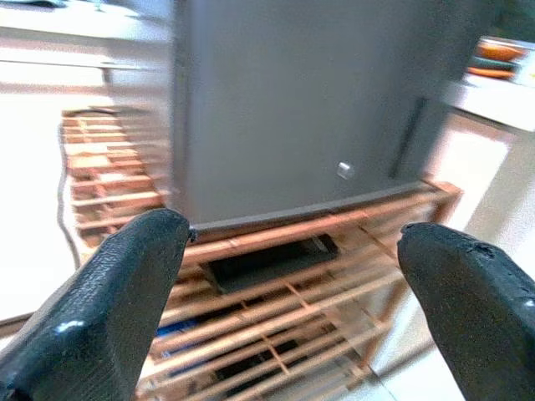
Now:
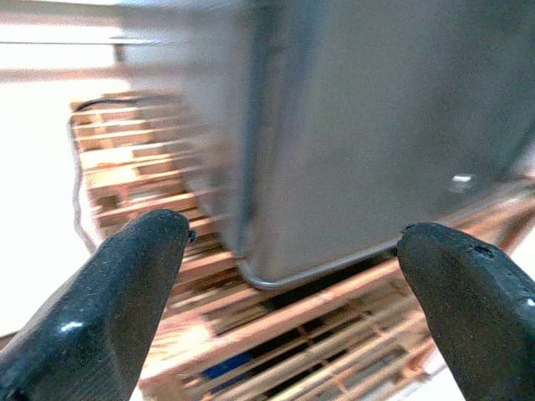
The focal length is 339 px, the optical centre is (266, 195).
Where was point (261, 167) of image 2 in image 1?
[190, 159]
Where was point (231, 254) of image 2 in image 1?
hidden
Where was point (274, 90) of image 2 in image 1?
[197, 108]
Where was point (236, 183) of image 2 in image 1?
[176, 171]
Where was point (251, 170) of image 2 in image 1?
[184, 161]
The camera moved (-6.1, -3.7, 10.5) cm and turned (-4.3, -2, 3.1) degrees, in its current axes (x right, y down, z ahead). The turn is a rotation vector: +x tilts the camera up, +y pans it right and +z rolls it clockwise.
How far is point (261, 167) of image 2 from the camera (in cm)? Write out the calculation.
Same point in image 1: (190, 159)
Lens distortion: small
Corrected for the turn = (190, 159) rotated by (4.3, 2, -3.1) degrees = (199, 137)
Disparity in x = 199 - 261 = -62 px
Pixels from centre = 199 - 266 = -67 px
Depth = (focal length × move right - pixels from centre × move ahead) / disparity = (339 × (-6.1) - (-67) × 10.5) / (-62) = (-2067.9 - (-703.5)) / (-62) = -1364.4 / (-62) = 22.0 cm
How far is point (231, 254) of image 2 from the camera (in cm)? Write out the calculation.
Same point in image 1: hidden, so can't triangulate
Estimated depth ≈ 29.1 cm
